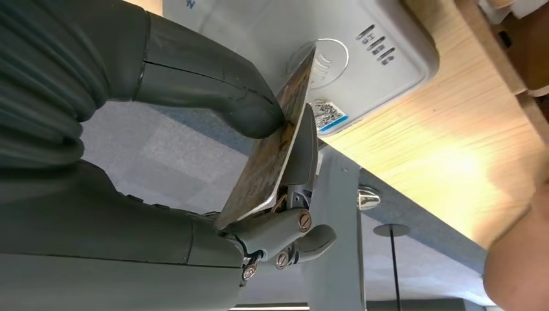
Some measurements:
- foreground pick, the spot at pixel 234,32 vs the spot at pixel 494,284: The spot at pixel 234,32.
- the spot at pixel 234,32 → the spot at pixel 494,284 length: 49.7 cm.
